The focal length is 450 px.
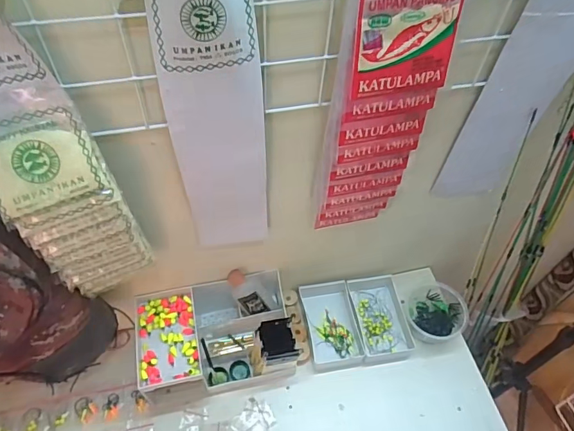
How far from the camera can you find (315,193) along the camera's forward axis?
59.6cm

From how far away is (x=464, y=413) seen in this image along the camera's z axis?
697 mm

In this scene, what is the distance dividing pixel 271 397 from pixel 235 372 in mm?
70

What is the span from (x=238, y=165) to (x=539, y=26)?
340mm

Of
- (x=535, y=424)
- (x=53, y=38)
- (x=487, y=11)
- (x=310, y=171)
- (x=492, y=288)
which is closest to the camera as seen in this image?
(x=53, y=38)

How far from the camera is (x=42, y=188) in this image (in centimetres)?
40.8

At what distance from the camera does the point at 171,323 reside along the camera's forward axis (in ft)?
2.272

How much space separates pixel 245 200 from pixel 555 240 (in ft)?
2.491

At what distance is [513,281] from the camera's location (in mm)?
743

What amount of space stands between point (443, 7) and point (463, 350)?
562 millimetres

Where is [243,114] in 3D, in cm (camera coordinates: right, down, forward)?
(-4.2, -9.8, 44.1)

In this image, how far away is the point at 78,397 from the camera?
69.9cm

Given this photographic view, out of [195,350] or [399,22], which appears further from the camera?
[195,350]

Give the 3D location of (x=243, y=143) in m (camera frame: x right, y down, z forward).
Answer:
(-0.045, -0.075, 0.476)

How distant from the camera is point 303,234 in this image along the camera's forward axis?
0.763 meters

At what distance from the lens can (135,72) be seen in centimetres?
40.4

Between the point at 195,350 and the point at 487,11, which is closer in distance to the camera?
the point at 487,11

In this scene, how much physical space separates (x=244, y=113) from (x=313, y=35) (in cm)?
9.6

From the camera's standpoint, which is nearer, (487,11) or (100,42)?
(100,42)

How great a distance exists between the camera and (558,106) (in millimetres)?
540

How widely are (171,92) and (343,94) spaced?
0.162 metres

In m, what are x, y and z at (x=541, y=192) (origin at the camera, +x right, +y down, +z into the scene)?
(0.350, -0.031, 0.624)

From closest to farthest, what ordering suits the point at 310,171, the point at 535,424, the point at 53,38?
1. the point at 53,38
2. the point at 310,171
3. the point at 535,424
